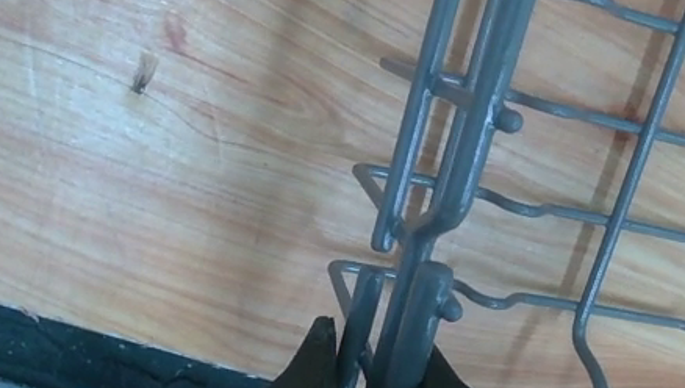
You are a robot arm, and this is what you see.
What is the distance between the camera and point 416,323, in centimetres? 10.0 centimetres.
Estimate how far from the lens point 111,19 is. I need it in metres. 0.175 metres.
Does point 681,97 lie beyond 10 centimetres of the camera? Yes.
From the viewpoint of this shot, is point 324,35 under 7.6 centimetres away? No.
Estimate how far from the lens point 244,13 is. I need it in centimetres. 17.8 centimetres.
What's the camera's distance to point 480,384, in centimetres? 22.1 centimetres.
